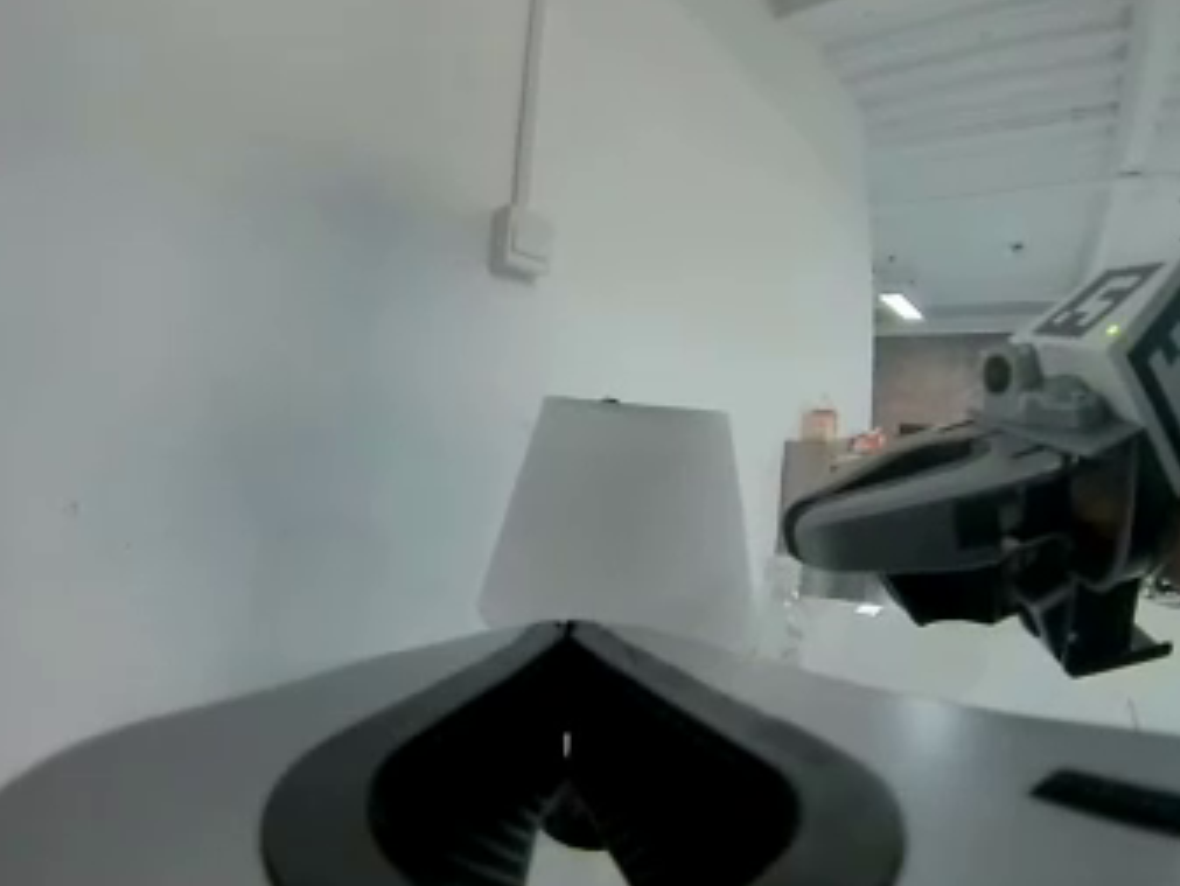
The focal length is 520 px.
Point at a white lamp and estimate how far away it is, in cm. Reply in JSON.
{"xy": [625, 523], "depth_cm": 32.8}
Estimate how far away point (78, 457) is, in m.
0.415
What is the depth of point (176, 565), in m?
0.474
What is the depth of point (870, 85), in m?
2.107
